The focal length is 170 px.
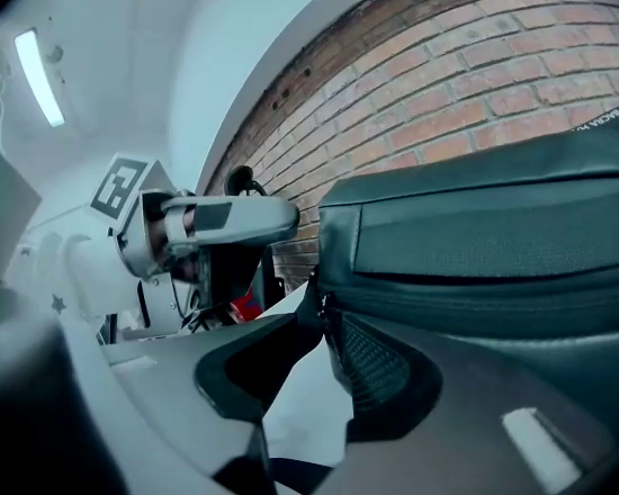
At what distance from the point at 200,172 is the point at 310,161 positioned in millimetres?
881

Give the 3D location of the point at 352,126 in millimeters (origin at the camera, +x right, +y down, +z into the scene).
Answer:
(113, -326, 381)

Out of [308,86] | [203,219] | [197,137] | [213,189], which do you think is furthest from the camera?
[213,189]

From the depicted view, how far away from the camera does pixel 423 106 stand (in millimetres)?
247

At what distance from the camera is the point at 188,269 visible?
148 millimetres

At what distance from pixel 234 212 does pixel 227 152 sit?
1.061 metres

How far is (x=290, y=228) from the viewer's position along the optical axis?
13.1cm

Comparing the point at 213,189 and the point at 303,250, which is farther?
the point at 213,189

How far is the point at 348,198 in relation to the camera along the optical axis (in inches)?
5.00

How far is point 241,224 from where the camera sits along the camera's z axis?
115mm

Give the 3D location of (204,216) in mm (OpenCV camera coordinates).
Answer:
(-75, -20, 110)

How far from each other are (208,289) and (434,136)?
0.478m

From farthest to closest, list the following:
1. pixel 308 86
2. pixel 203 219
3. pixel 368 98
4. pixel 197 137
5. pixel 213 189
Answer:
pixel 213 189 → pixel 197 137 → pixel 308 86 → pixel 368 98 → pixel 203 219

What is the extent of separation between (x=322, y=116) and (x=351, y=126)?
112 mm

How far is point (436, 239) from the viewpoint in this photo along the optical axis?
0.089 meters

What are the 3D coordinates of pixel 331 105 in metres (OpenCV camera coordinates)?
(0.057, -0.411, 0.390)

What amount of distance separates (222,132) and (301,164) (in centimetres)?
45.8

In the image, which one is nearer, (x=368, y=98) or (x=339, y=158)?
(x=368, y=98)

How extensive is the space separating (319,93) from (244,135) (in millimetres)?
493

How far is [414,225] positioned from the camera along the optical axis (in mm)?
96

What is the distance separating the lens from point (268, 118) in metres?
0.576

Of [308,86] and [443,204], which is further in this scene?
[308,86]

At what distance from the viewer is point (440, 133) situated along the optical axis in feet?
0.827
